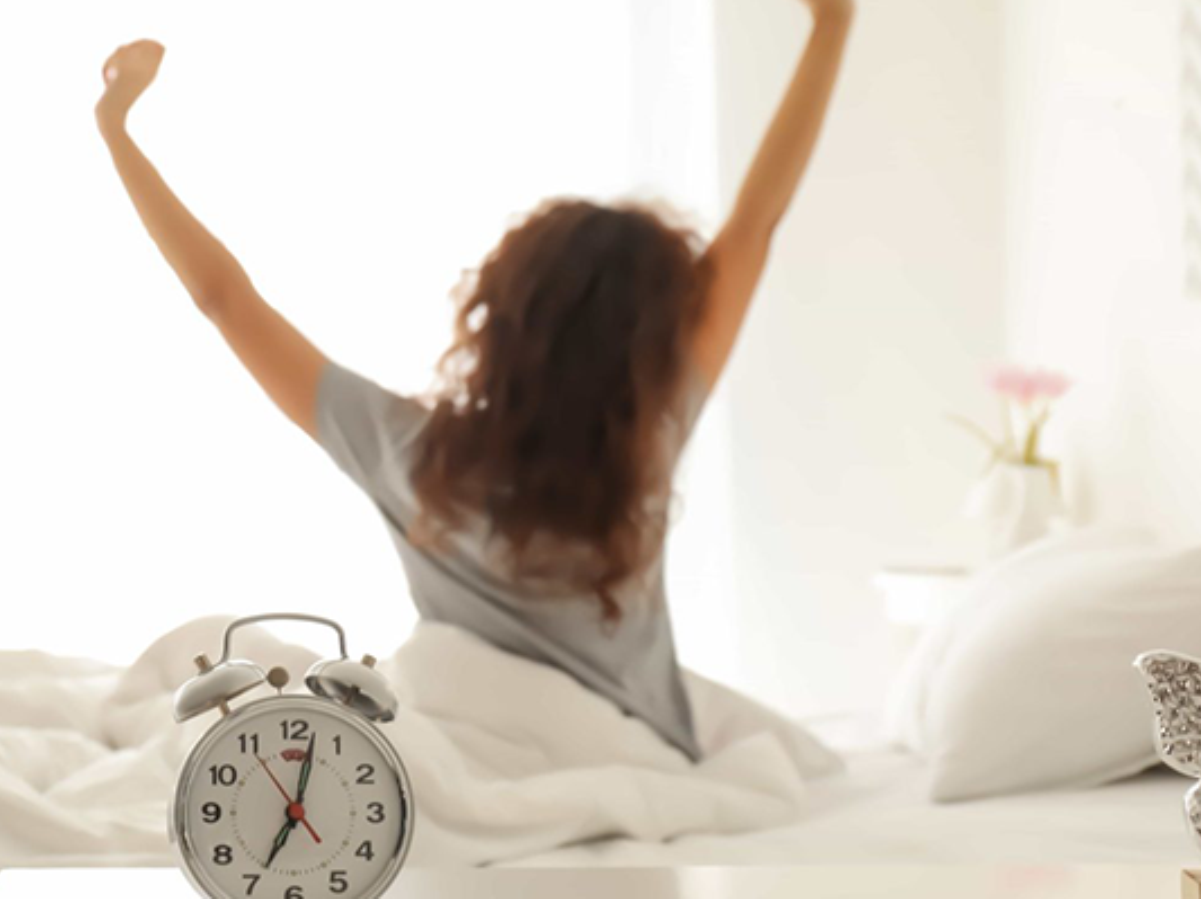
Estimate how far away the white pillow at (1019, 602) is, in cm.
239.3
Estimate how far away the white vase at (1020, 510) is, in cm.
324.6
